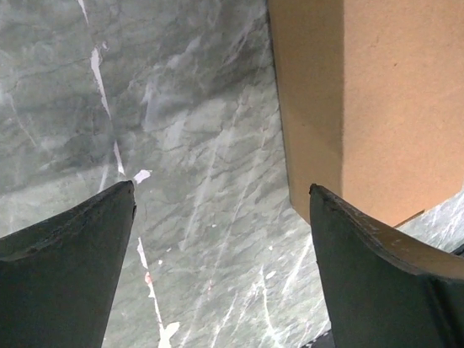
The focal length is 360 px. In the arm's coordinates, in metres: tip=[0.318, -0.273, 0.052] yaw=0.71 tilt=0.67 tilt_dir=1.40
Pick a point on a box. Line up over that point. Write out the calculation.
Box: at (386, 8)
Going straight down, the gripper lands at: (182, 151)
Gap right in the picture ~ 0.061 m
Gap up in the picture ~ 0.069 m
Picture right, in the arm's axes = (cos(yaw), sin(yaw)) = (cos(0.71), sin(0.71)) = (0.758, 0.652)
Picture up, in the arm's axes = (-sin(yaw), cos(yaw)) = (-0.652, 0.758)
Move = gap right * picture right + gap up * picture up = 0.061 * (0.758, 0.652) + 0.069 * (-0.652, 0.758) = (0.001, 0.092) m
Goal = tip + move = (0.318, -0.273) + (0.001, 0.092) = (0.319, -0.181) m
Length of the move = sqrt(0.001**2 + 0.092**2) = 0.092 m
Lined up before the move (within 0.02 m)? 0.092 >= 0.02, so no
